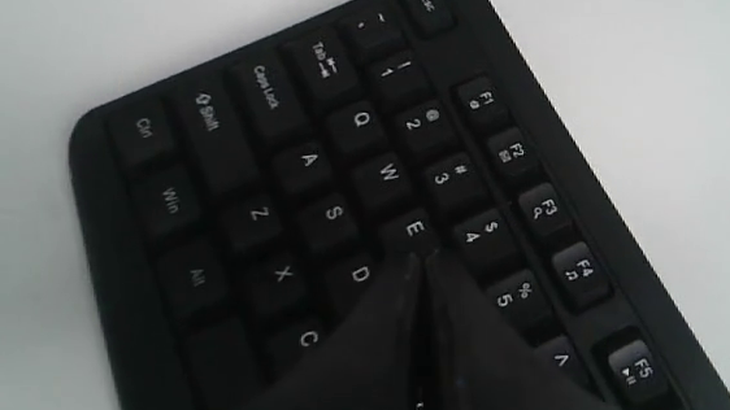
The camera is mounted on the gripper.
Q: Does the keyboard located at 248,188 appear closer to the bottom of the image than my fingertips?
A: No.
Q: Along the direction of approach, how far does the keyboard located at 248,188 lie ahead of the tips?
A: Approx. 7.3 cm.
